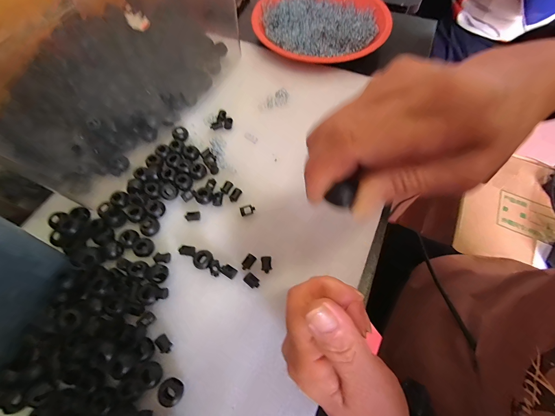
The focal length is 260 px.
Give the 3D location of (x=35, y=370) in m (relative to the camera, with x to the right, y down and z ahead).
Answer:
(-0.177, 0.119, 0.194)

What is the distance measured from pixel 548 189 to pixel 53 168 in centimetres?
87.6

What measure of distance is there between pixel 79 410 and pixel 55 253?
0.12 meters

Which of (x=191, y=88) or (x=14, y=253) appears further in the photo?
(x=191, y=88)

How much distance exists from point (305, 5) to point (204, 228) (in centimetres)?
38.3

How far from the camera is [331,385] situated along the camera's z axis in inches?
5.64

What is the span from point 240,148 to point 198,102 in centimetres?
8.9

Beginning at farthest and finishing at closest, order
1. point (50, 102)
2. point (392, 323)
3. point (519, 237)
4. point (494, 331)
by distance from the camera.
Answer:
point (519, 237)
point (392, 323)
point (50, 102)
point (494, 331)

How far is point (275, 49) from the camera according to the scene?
35.3 centimetres

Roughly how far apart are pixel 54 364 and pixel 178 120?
0.830 feet

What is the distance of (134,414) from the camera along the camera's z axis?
189 mm

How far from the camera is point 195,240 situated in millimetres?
249

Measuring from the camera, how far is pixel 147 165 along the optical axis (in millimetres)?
281

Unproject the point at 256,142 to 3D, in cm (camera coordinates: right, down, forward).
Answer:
(-2.4, -7.4, 30.0)

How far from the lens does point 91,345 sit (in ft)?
0.65

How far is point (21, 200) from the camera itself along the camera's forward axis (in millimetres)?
270

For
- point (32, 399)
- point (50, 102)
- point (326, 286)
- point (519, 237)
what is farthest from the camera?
point (519, 237)

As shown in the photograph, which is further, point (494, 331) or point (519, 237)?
point (519, 237)

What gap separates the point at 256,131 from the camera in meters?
0.30

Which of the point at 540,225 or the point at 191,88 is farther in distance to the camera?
the point at 540,225

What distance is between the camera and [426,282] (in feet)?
1.19

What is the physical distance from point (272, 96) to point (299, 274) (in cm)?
22.0

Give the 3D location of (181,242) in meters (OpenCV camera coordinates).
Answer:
(-0.090, 0.033, 0.248)
